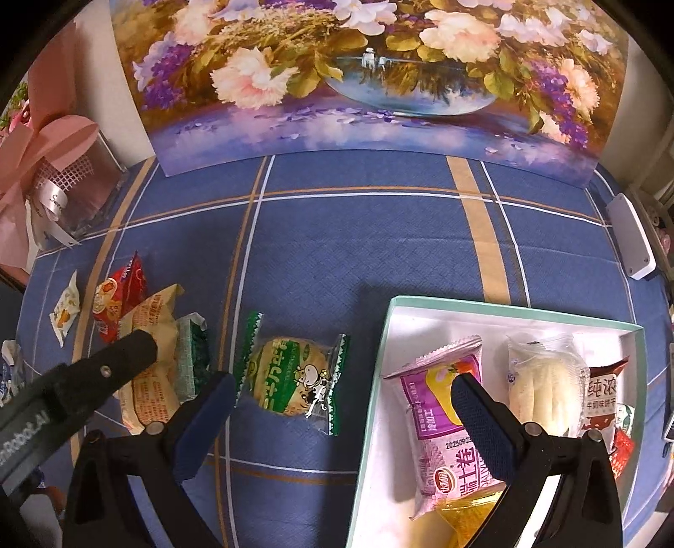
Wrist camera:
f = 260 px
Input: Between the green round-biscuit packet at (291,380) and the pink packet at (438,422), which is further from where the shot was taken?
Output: The green round-biscuit packet.
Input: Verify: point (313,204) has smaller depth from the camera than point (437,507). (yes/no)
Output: No.
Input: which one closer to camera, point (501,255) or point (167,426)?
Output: Point (167,426).
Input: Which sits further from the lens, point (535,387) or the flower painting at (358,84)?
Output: The flower painting at (358,84).
